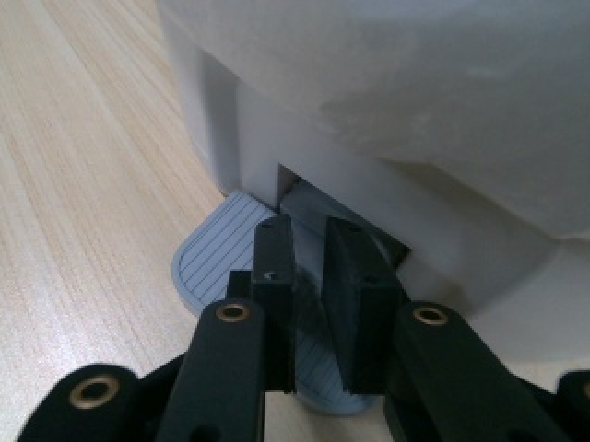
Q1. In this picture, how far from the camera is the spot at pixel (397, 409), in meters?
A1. Approximately 0.069 m.

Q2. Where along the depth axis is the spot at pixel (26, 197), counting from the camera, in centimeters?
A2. It's 12.9 cm away.

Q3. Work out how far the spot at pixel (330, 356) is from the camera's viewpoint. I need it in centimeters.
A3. The depth is 9.8 cm.

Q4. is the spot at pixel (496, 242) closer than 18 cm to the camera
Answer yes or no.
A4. yes

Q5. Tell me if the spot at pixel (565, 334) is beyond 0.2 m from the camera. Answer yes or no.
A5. no

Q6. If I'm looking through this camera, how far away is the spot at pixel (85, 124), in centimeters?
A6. Roughly 14.7 cm.

